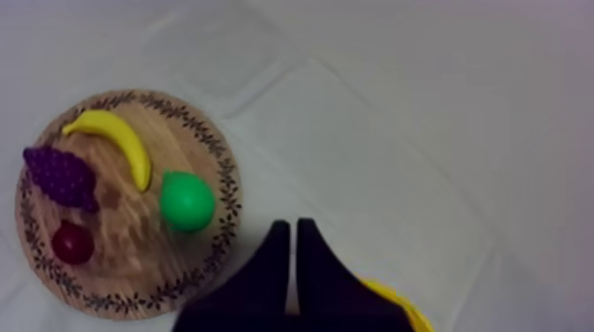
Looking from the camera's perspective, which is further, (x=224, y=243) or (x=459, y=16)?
(x=459, y=16)

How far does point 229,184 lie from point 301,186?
3.84 inches

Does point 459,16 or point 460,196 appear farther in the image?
point 460,196

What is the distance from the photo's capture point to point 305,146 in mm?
483

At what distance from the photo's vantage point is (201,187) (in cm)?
35.8

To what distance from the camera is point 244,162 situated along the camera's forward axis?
447 millimetres

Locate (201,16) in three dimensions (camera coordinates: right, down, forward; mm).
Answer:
(-180, -258, 527)

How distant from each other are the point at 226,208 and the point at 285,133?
0.460 ft

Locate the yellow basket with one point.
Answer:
(400, 301)

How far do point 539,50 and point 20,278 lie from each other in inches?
29.04

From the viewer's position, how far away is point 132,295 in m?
0.332

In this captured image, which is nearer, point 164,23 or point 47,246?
point 47,246

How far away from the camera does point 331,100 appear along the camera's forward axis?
1.734 ft

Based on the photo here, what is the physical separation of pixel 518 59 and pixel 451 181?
0.228 m

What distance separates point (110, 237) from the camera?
0.357 meters

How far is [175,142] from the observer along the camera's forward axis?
423mm

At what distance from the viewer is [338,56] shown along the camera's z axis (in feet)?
1.776

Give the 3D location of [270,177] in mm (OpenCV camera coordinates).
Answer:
(-47, 13, 450)
